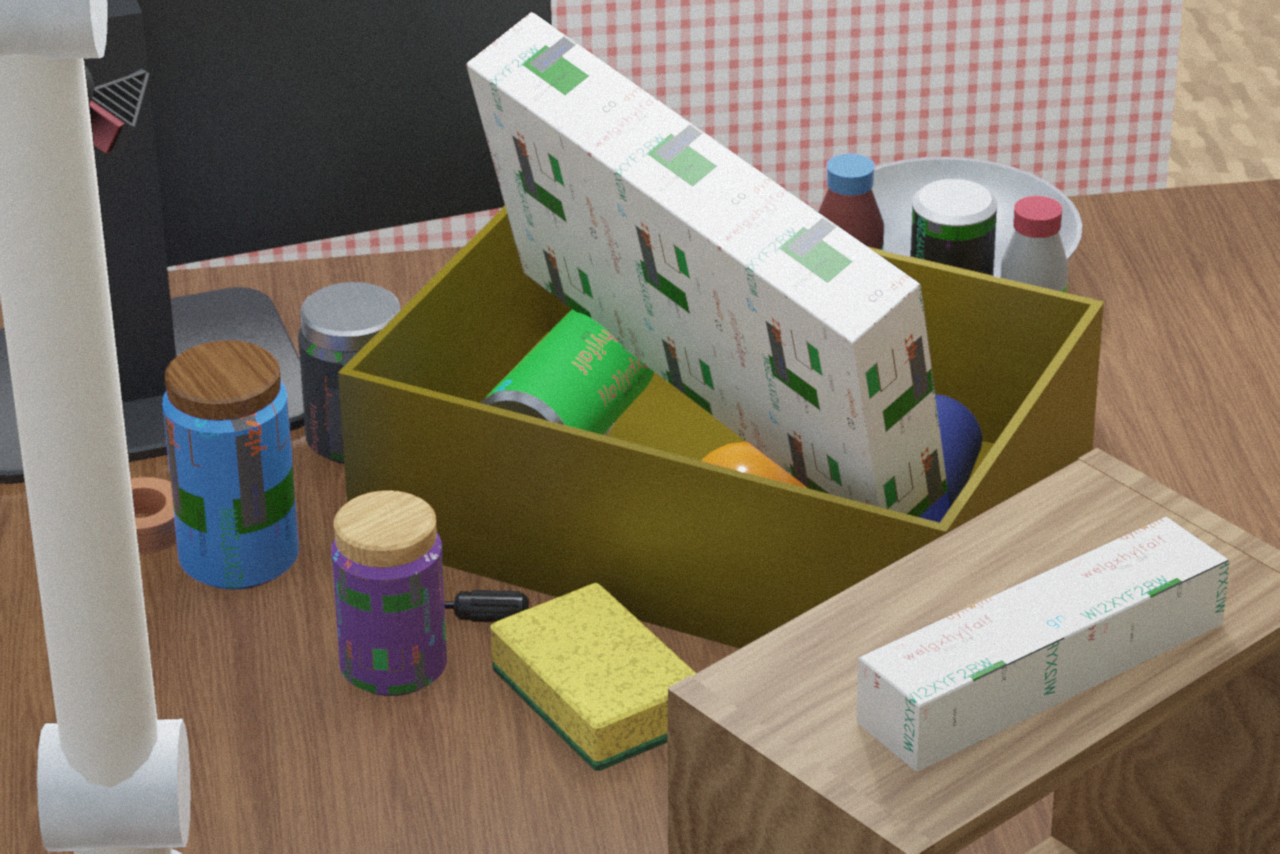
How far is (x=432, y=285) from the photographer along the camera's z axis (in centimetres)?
212.3

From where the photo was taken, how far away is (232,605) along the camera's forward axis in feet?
6.748

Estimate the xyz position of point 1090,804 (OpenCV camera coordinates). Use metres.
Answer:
(0.235, 0.197, 1.822)

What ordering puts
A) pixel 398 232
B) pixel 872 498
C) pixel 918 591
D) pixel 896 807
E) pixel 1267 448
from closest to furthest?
pixel 896 807 → pixel 918 591 → pixel 872 498 → pixel 1267 448 → pixel 398 232

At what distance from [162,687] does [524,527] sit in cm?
22.9

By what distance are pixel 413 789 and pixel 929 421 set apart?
1.149 feet

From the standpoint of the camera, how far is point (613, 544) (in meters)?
2.019

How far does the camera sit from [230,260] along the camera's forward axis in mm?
2719

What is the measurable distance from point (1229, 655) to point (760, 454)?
1.660 ft

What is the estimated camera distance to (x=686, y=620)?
202.5cm

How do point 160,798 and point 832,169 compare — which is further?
point 832,169

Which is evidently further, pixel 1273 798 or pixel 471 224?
pixel 471 224

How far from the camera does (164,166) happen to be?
2.168 meters

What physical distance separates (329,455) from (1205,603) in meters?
0.734

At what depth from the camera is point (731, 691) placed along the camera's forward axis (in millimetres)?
1573

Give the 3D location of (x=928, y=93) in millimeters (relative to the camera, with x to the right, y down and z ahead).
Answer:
(225, -260, 2727)

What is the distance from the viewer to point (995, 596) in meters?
1.567
